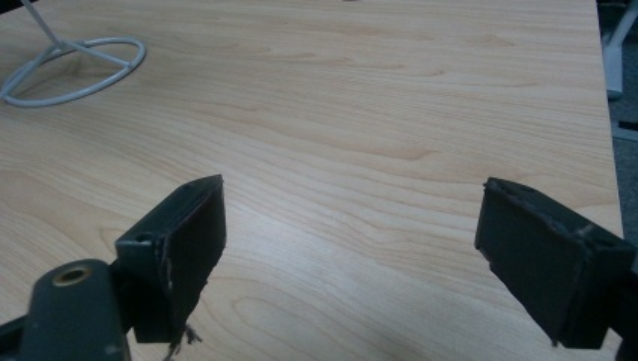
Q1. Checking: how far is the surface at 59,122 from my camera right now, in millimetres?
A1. Maybe 273 mm.

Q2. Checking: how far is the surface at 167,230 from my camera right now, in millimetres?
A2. Maybe 66 mm.

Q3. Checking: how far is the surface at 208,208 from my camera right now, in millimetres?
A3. Maybe 84 mm.

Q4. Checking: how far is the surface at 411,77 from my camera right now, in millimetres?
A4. Maybe 262 mm.

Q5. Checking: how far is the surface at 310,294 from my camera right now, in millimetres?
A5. Maybe 146 mm.

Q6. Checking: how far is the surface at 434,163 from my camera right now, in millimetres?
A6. Maybe 194 mm.

